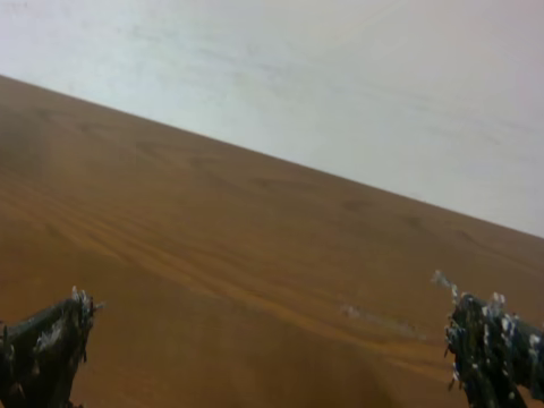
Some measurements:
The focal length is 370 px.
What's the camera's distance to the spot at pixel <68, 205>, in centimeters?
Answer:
40.6
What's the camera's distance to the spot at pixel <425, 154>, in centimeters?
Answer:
57.7
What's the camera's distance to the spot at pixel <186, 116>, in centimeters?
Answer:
65.1
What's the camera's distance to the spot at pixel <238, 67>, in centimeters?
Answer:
59.0
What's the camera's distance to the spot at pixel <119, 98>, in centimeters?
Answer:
66.9
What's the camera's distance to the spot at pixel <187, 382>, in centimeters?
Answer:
26.2
